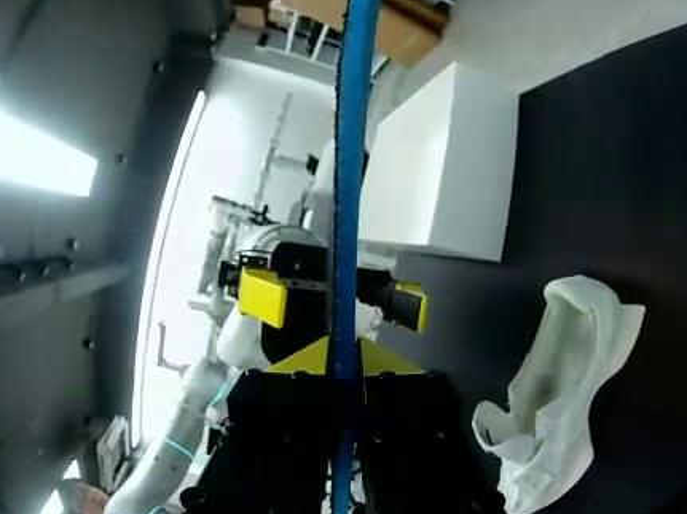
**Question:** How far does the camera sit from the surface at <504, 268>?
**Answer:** 0.482 meters.

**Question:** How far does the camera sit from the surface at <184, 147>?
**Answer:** 4.348 meters.

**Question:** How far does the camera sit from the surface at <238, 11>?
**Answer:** 3.725 meters.

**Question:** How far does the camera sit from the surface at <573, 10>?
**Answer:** 1.093 meters.

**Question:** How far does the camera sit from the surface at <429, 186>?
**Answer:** 0.479 meters.

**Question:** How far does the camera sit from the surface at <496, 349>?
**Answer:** 0.456 meters.

